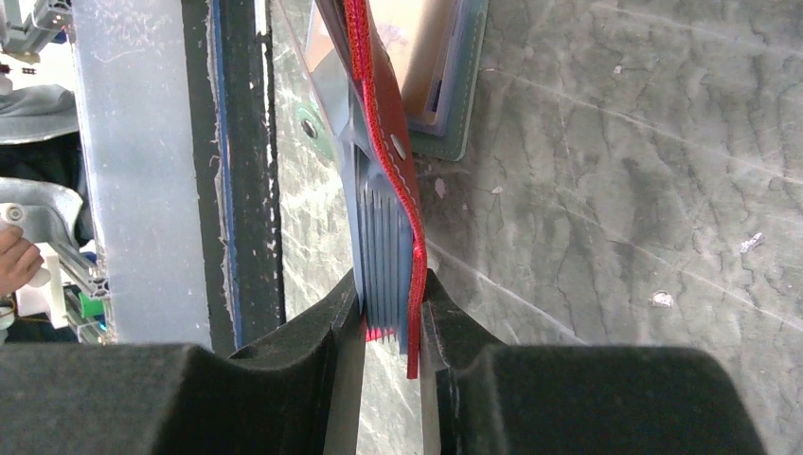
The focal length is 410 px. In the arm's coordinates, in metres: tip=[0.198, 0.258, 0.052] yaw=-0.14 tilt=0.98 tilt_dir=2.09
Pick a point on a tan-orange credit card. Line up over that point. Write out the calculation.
Tan-orange credit card: pixel (414, 21)
Spot straight below the gripper: (462, 257)
Gap right in the picture ≈ -0.020 m
Gap up in the picture ≈ 0.099 m
Picture right, in the arm's axes = (cos(yaw), sin(yaw)) = (cos(-0.14), sin(-0.14)) = (0.990, -0.140)
Picture up, in the arm's axes = (-sin(yaw), cos(yaw)) = (0.140, 0.990)
Move = gap right × picture right + gap up × picture up = -0.020 × (0.990, -0.140) + 0.099 × (0.140, 0.990) = (-0.006, 0.101) m
New position = tip + move = (0.198, 0.258) + (-0.006, 0.101) = (0.192, 0.359) m
Length of the move = √((-0.006)² + 0.101²) = 0.101 m
Already lined up (within 0.02 m)? 0.101 ≥ 0.02, so no
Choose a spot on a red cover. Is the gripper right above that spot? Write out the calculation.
Red cover: pixel (372, 68)
Spot straight below the gripper: (462, 257)
Gap right in the picture ≈ 0.032 m, after correcting for the viewing angle (in raw pixels, the point is left of the landing spot)
Gap up in the picture ≈ 0.061 m
Picture right, in the arm's axes = (cos(yaw), sin(yaw)) = (cos(-0.14), sin(-0.14)) = (0.990, -0.140)
Picture up, in the arm's axes = (-sin(yaw), cos(yaw)) = (0.140, 0.990)
Move = gap right × picture right + gap up × picture up = 0.032 × (0.990, -0.140) + 0.061 × (0.140, 0.990) = (0.040, 0.056) m
New position = tip + move = (0.198, 0.258) + (0.040, 0.056) = (0.238, 0.314) m
Length of the move = √(0.040² + 0.056²) = 0.069 m
Lined up (within 0.02 m)? 0.069 ≥ 0.02, so no
